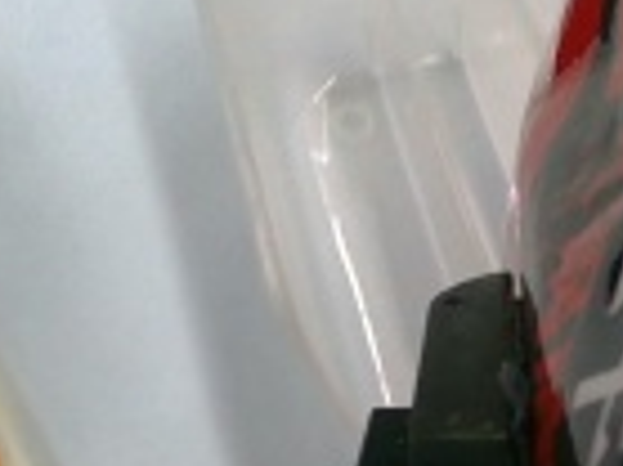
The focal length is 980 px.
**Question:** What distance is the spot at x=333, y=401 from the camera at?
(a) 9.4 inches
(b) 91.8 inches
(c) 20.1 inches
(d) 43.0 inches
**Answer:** (a) 9.4 inches

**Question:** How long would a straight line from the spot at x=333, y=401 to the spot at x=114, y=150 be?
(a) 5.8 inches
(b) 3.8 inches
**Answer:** (b) 3.8 inches

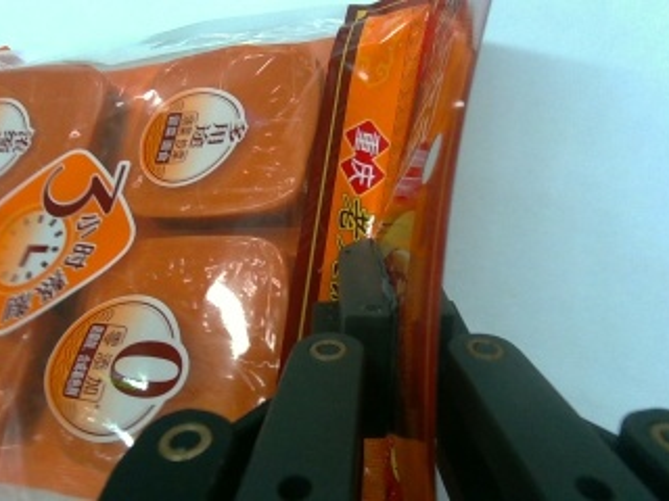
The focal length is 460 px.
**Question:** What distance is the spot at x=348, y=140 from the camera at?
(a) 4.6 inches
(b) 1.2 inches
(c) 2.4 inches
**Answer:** (a) 4.6 inches

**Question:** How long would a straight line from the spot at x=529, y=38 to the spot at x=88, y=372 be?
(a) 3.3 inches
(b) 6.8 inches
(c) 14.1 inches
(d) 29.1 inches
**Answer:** (b) 6.8 inches

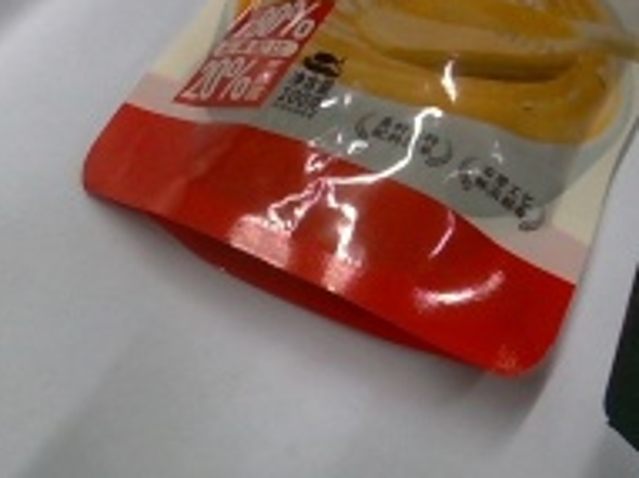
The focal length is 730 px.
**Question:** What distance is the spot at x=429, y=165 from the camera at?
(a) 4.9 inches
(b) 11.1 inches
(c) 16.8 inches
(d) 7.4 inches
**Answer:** (a) 4.9 inches

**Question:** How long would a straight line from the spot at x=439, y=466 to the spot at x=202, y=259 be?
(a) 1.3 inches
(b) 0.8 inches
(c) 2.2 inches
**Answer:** (c) 2.2 inches

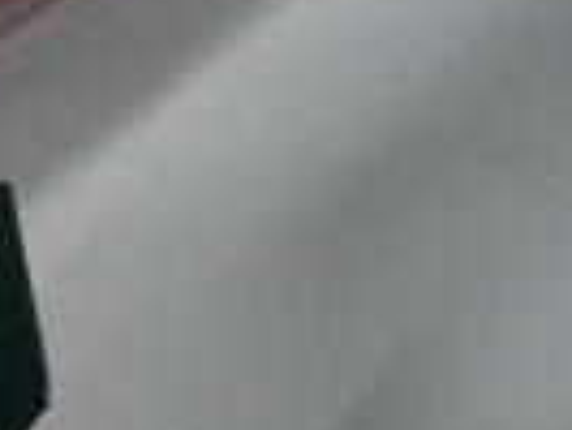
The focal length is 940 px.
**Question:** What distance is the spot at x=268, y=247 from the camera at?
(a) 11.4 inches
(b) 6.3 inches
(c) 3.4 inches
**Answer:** (b) 6.3 inches

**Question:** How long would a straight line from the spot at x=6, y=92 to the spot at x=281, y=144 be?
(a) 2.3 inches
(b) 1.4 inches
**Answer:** (a) 2.3 inches

